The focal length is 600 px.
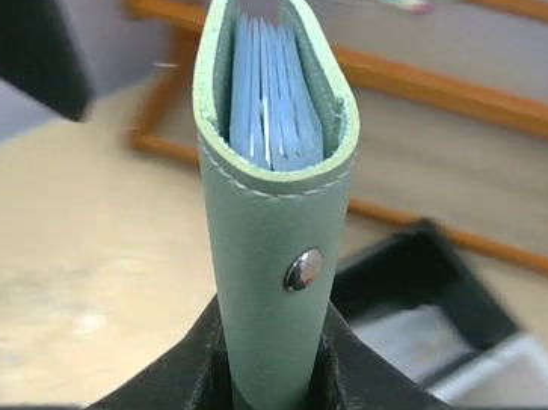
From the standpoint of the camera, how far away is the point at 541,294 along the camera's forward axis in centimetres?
54.2

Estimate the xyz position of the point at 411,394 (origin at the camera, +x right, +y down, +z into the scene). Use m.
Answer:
(0.019, 0.027, 0.082)

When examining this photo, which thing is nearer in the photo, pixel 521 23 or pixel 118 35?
pixel 521 23

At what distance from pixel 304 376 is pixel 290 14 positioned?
61 mm

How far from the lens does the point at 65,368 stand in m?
0.490

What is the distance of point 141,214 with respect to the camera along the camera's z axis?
57.7 centimetres

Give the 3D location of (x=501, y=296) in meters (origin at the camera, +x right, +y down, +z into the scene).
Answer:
(0.210, 0.084, 0.540)

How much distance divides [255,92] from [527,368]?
417 mm

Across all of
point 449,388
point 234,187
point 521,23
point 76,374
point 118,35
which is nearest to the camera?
point 234,187

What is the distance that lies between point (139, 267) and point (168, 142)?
12.9 centimetres

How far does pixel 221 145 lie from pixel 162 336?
18.08 inches

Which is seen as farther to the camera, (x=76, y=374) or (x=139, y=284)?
(x=139, y=284)

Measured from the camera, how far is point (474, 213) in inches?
23.14

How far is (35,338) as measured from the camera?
50.4cm

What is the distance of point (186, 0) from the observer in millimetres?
565

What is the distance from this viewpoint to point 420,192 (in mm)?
600

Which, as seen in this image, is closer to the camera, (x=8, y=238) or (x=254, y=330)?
(x=254, y=330)

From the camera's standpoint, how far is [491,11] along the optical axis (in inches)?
20.74

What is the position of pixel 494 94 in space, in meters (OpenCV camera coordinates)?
(0.171, -0.086, 0.464)

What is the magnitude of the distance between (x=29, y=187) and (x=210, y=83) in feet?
1.828

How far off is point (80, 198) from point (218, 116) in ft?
1.748

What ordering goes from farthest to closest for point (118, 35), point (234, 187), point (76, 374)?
point (118, 35)
point (76, 374)
point (234, 187)

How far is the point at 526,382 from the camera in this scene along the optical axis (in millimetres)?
442
